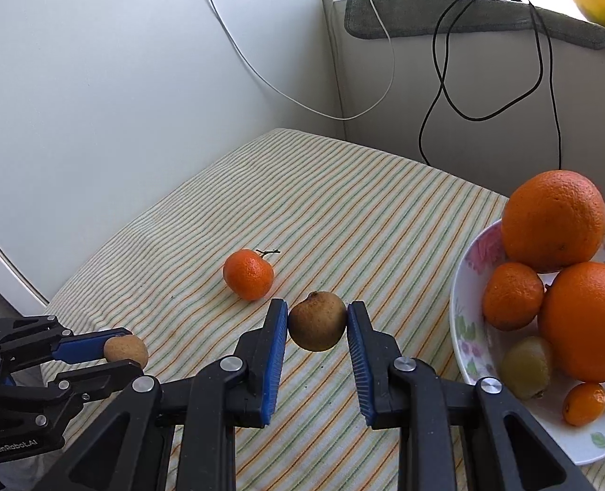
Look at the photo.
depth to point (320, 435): 13.3 cm.
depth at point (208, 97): 34.7 cm.
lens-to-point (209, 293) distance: 22.5 cm.
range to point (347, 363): 16.3 cm.
